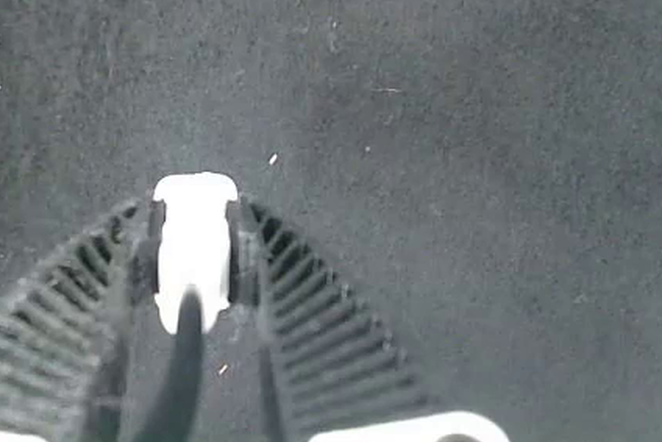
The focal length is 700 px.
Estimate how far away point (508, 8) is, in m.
0.181
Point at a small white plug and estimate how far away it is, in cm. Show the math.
Position in the image: (195, 266)
Edge pixels: (157, 253), (231, 252)
Apparent span = sqrt((231 - 157)^2 + (253 - 252)^2) = 74 px
Real span: about 1.3 cm
Distance from the camera = focal length * real span / apparent span = 700 * 1.3 / 74 = 12.3 cm
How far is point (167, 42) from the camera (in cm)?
17.3
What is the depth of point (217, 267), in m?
0.121
